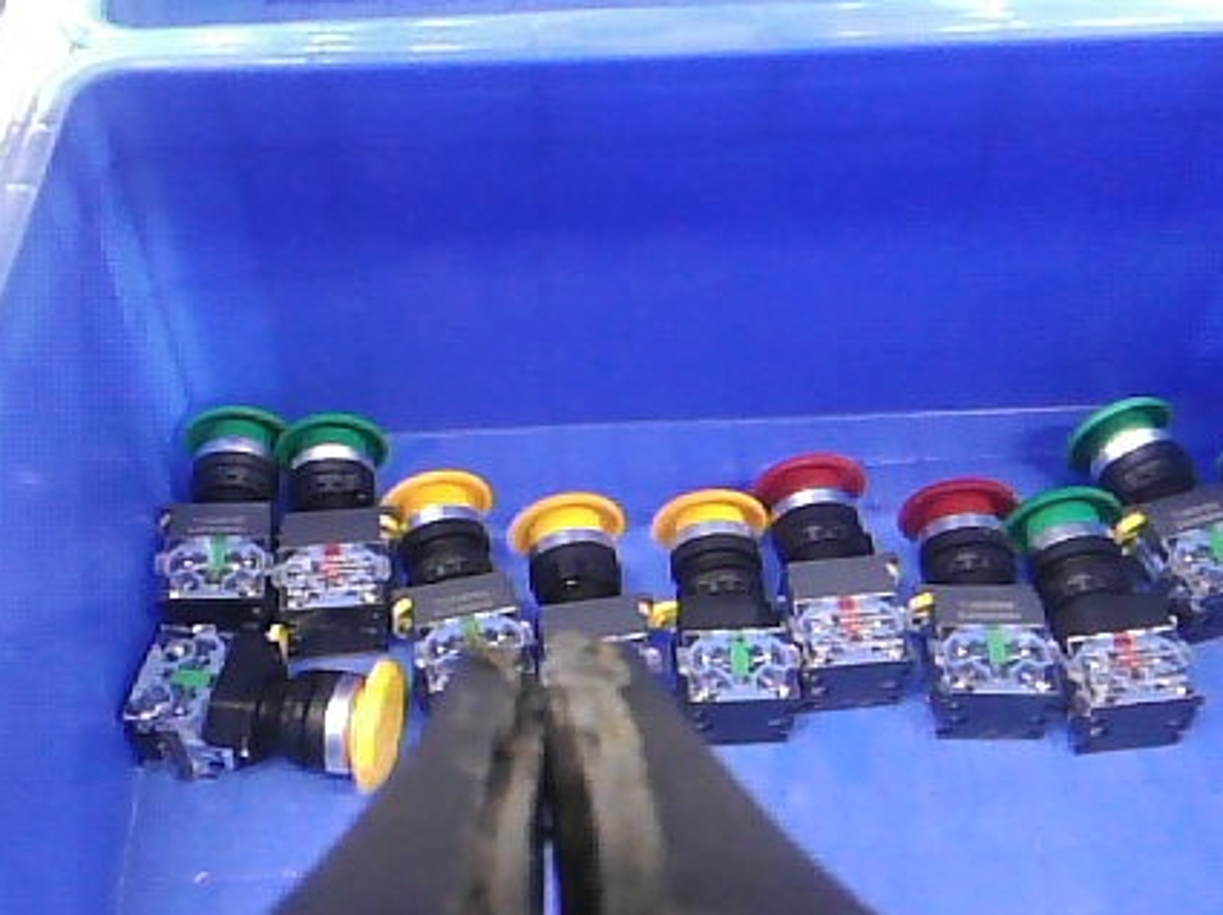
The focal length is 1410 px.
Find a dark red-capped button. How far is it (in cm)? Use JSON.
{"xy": [971, 493], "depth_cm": 45.5}
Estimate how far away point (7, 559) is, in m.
0.327
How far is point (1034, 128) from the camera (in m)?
0.431
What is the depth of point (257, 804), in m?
0.412
